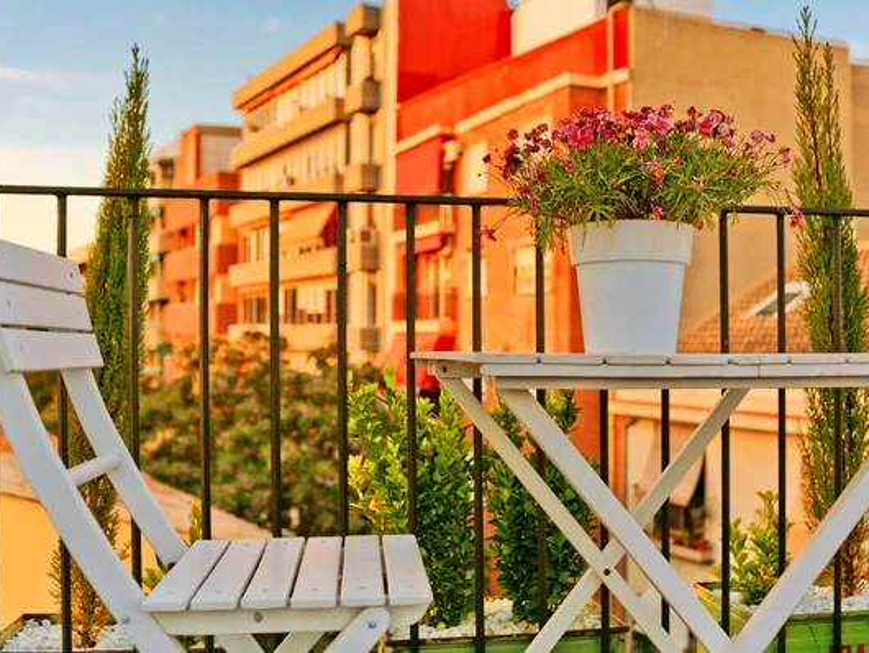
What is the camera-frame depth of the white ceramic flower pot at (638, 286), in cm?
184.6
